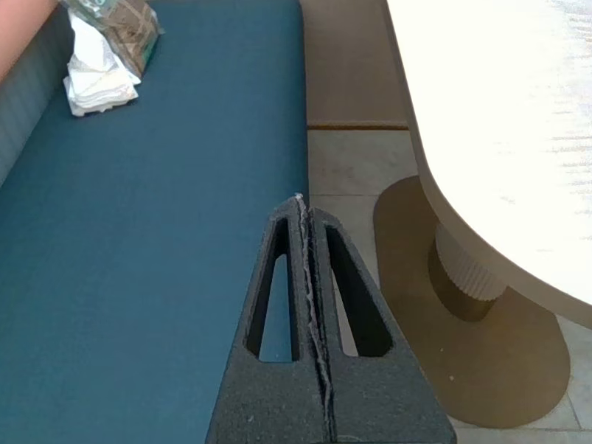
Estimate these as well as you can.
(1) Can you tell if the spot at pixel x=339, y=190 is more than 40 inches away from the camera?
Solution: Yes
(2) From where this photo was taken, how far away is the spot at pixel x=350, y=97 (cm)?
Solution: 166.1 centimeters
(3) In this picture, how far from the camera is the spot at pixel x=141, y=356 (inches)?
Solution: 23.4 inches
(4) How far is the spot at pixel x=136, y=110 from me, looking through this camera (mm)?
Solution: 967 millimeters
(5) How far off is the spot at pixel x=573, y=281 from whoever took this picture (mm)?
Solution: 319 millimeters
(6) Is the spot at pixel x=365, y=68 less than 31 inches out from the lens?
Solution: No
